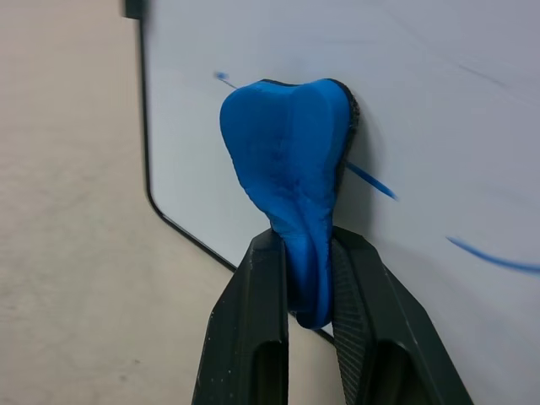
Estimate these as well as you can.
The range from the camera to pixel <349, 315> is 70 millimetres.
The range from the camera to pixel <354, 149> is 92 millimetres.
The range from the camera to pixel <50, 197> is 172 millimetres.
